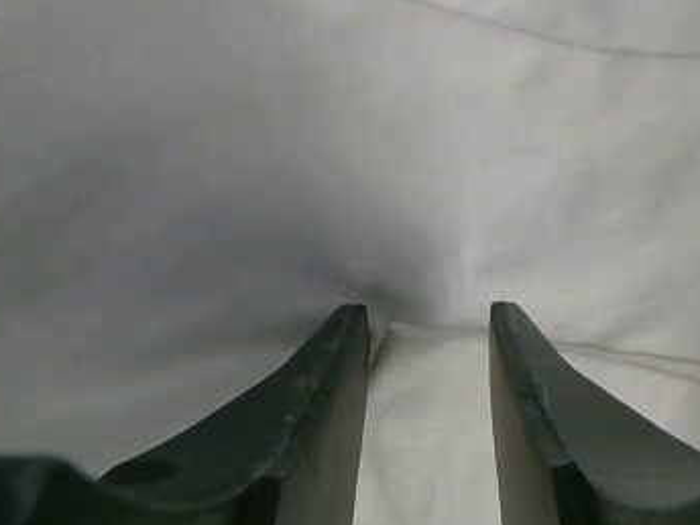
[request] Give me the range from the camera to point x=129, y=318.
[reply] 0.14 m
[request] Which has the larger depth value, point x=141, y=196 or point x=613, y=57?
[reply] point x=613, y=57
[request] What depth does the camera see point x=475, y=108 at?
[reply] 0.15 m
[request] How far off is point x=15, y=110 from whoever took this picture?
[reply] 0.12 m
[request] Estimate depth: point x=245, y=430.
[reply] 0.09 m
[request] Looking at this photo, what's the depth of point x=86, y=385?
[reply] 0.14 m
